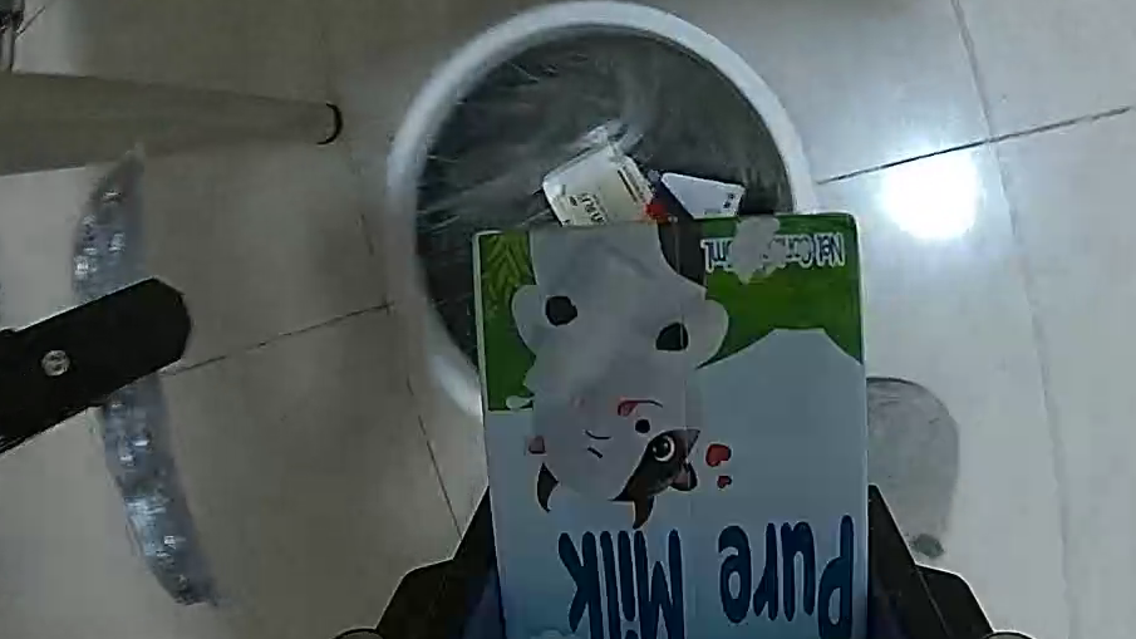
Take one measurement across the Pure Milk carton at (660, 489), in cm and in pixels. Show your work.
True size: about 4.8 cm
Edges: (489, 493), (869, 485)
Size in pixels = sqrt((869 - 489)^2 + (493 - 485)^2) = 380 px
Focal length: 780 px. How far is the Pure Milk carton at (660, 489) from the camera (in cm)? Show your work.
Distance from the camera = focal length * true size / size in pixels = 780 * 4.8 / 380 = 9.9 cm
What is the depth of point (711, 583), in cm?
9.5
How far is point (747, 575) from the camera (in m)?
0.09
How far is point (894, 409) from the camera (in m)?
0.68
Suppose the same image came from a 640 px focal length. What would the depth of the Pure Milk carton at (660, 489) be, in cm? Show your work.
Distance from the camera = focal length * true size / size in pixels = 640 * 4.8 / 380 = 8.1 cm
